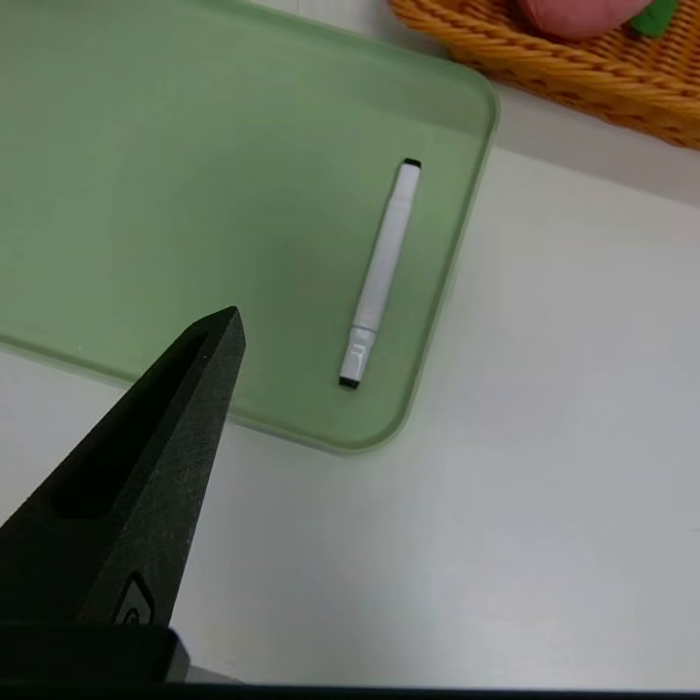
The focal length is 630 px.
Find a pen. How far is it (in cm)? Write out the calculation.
Position in the image: (380, 272)
Opposite edges: (347, 386), (413, 160)
Apparent size = sqrt((413 - 347)^2 + (386 - 160)^2) = 235 px
Actual size ≈ 15.2 cm
Distance from the camera = focal length * actual size / apparent size = 630 * 15.2 / 235 = 40.7 cm
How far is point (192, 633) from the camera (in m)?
0.368
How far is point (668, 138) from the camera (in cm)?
43.0
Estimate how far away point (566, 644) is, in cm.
37.4
